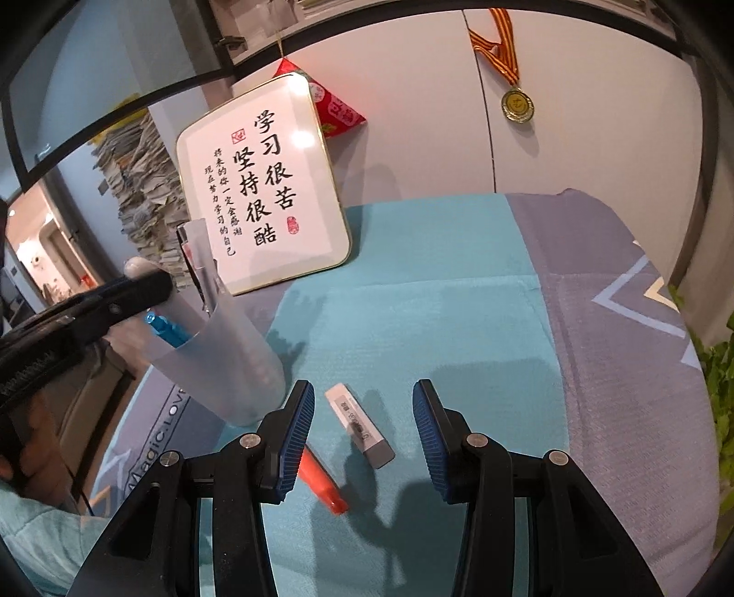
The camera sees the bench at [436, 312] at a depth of 0.225 meters.
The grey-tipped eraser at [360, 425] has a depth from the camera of 0.166 meters.
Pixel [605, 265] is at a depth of 0.200 meters.
